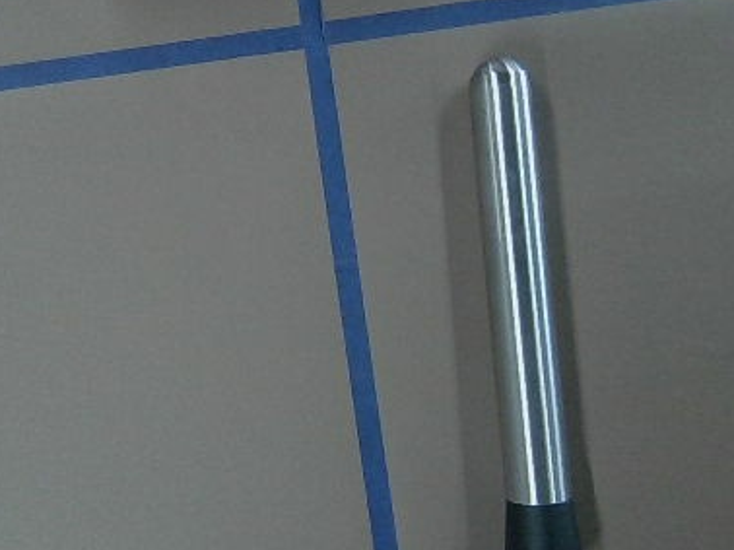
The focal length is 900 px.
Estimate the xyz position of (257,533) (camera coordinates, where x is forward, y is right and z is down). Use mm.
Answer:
(371, -45, 106)

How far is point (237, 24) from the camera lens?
14.34 inches

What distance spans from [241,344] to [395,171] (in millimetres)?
95

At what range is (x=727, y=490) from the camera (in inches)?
15.35

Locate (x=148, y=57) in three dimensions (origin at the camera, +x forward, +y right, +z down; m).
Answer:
(0.361, -0.089, -0.089)

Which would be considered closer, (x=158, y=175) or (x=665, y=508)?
(x=158, y=175)

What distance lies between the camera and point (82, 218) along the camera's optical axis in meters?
0.360

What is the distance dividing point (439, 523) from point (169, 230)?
0.164 m

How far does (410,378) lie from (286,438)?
5.7 cm

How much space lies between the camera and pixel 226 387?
0.368 meters

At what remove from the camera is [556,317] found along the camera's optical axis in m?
0.368

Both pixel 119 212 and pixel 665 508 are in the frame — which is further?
pixel 665 508

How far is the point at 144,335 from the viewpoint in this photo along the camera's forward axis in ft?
1.194

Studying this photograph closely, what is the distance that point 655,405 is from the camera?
15.20 inches

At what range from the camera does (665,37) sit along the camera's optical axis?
0.382 m

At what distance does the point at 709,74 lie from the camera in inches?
15.14

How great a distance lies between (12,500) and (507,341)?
21.1 cm

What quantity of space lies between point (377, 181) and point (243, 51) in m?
0.076

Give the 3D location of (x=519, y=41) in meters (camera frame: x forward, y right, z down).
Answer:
(0.376, 0.062, -0.095)

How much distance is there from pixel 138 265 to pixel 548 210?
0.169 m
